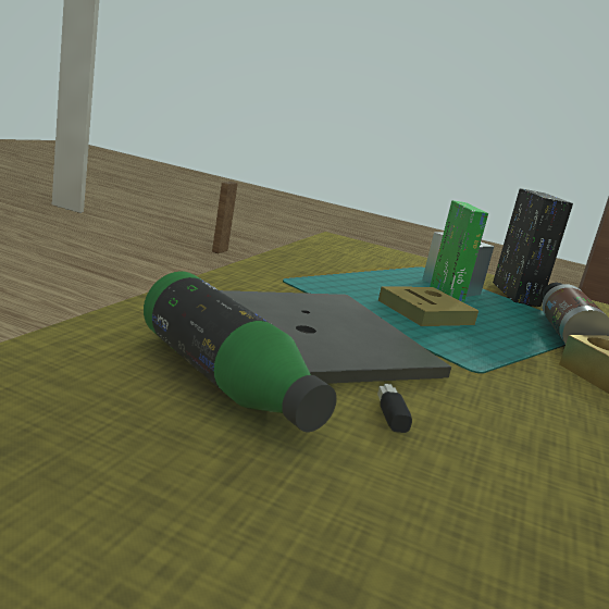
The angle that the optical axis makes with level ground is 18 degrees.
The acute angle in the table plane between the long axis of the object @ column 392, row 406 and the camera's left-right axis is 85 degrees.
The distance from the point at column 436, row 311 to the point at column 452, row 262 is 4.0 inches.
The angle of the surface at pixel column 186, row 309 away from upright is 39 degrees.
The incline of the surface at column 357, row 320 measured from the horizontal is 0 degrees.
